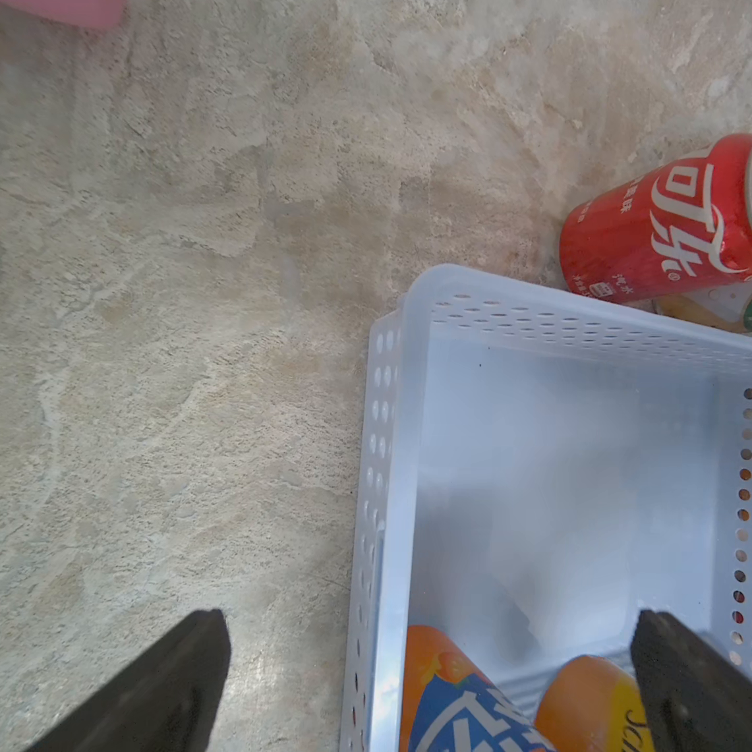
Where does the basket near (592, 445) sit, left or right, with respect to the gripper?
right
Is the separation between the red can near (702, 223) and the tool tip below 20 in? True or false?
true
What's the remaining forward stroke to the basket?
7.0 in
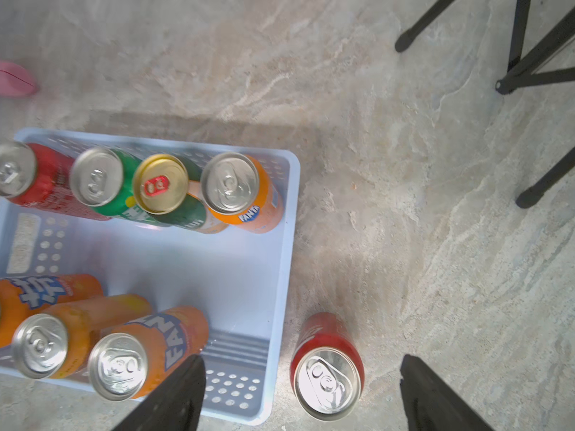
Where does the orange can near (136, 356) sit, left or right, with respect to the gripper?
left
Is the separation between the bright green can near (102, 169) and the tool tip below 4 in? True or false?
false
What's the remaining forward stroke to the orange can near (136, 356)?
3.2 in
